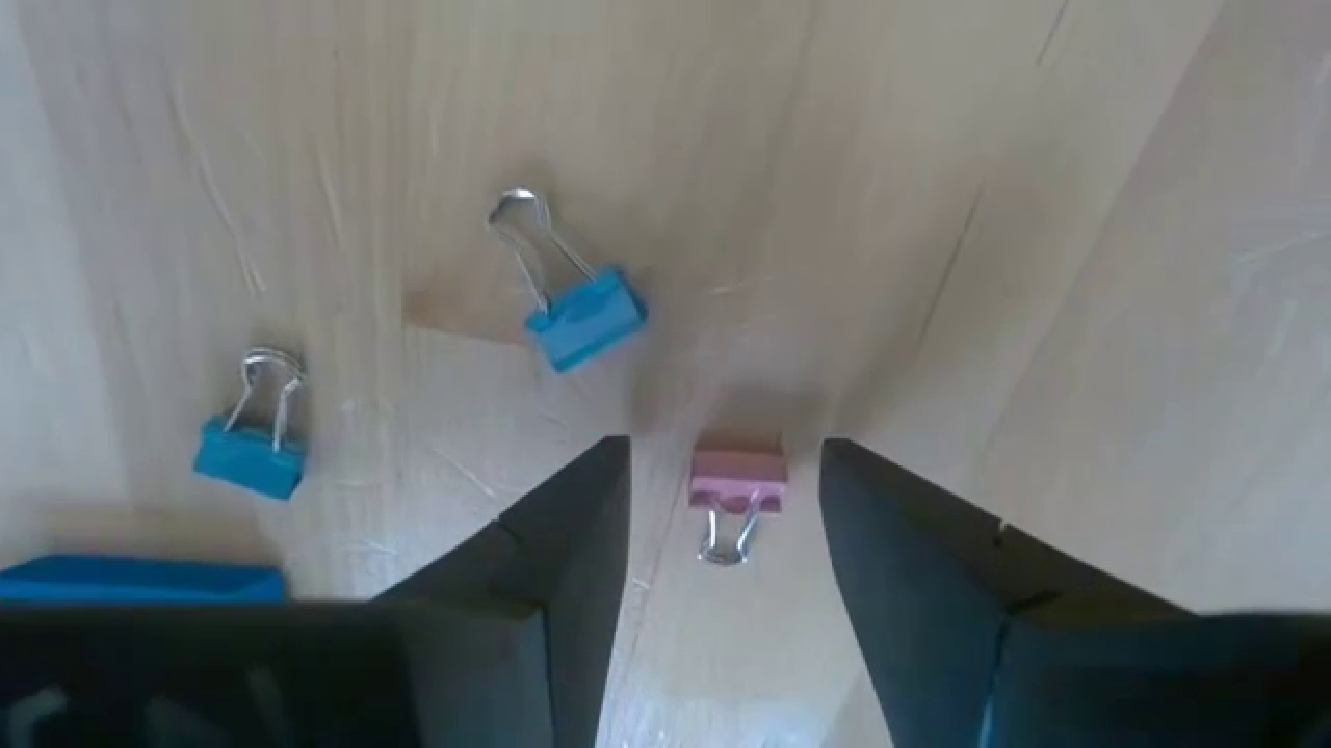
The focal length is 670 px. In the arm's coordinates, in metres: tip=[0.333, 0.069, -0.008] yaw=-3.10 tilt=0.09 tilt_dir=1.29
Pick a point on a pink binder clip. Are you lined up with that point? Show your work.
Pink binder clip: pixel (737, 483)
Spot straight below the gripper: (727, 483)
Gap right in the picture ≈ 0.002 m
Gap up in the picture ≈ 0.000 m
Picture right, in the arm's axes = (cos(yaw), sin(yaw)) = (cos(-3.10), sin(-3.10)) = (-0.999, -0.042)
Picture up, in the arm's axes = (-sin(yaw), cos(yaw)) = (0.042, -0.999)
Move = gap right × picture right + gap up × picture up = 0.002 × (-0.999, -0.042) + 0.000 × (0.042, -0.999) = (-0.002, 0.000) m
Target = tip + move = (0.333, 0.069) + (-0.002, 0.000) = (0.331, 0.069) m
Distance to move = √((-0.002)² + 0.000²) = 0.002 m
Lined up (within 0.02 m)? 0.002 < 0.02, so yes
